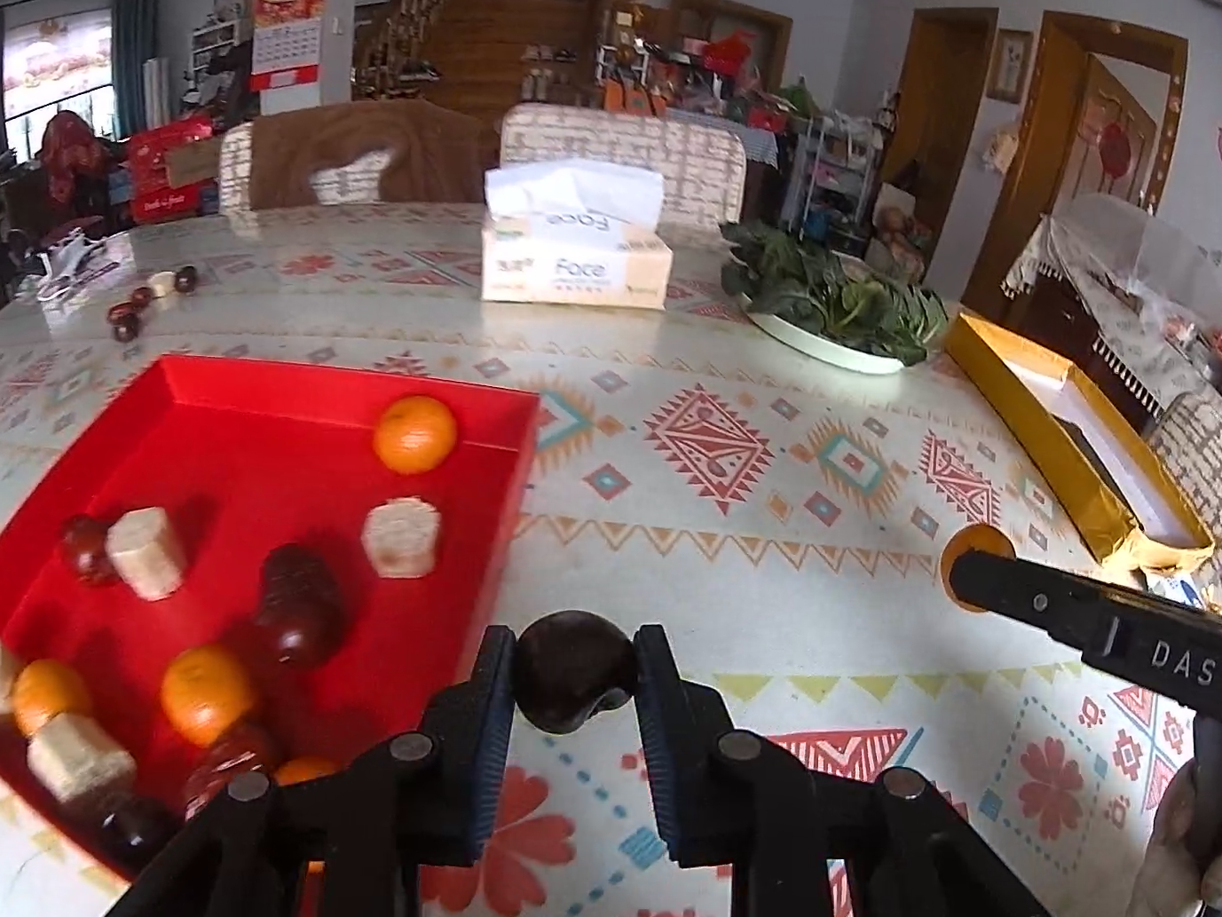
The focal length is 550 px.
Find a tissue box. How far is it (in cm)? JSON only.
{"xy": [578, 261], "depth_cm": 36.6}
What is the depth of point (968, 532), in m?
0.16
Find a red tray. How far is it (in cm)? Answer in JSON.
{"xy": [223, 385], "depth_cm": 25.5}
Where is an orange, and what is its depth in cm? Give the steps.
Location: (415, 431)
Edge pixels: (388, 469), (441, 402)
Size in the image = sqrt((441 - 388)^2 + (469 - 402)^2) = 85 px
Actual size ≈ 3.8 cm
Distance from the camera = focal length * actual size / size in the image = 550 * 3.8 / 85 = 24.6 cm
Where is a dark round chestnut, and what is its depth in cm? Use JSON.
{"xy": [575, 671], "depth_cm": 10.9}
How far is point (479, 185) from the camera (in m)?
0.79
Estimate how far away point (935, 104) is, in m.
2.27
